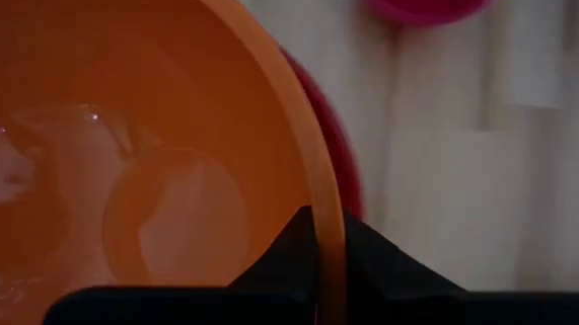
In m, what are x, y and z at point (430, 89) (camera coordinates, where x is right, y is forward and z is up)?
(0.122, 0.285, 0.063)

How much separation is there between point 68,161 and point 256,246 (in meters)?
0.102

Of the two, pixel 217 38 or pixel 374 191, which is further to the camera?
pixel 374 191

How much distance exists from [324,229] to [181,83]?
0.320 ft

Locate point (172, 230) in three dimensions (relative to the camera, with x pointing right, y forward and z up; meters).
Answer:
(-0.054, 0.152, -0.031)

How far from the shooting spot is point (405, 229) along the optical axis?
0.905 ft

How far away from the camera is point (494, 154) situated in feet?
0.904

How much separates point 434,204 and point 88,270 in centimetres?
24.8

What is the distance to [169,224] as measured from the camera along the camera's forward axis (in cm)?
15.3

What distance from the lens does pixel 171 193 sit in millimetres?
154

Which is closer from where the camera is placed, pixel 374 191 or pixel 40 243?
pixel 40 243

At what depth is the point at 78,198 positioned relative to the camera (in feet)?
0.520

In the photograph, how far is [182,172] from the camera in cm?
15.4

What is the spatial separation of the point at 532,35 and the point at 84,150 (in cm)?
34.9

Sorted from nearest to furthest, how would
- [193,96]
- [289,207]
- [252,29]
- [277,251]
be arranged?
[277,251] < [252,29] < [289,207] < [193,96]

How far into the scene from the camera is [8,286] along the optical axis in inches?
5.77

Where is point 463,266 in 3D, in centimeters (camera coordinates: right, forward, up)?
(14.3, 26.9, -8.6)

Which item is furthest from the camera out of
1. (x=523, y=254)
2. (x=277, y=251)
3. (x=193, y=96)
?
(x=523, y=254)

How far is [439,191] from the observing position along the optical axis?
0.276 m

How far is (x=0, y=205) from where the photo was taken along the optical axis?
0.152 metres

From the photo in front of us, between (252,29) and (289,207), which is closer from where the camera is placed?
(252,29)

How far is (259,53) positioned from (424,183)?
0.732 feet

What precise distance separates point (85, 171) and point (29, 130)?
0.032m
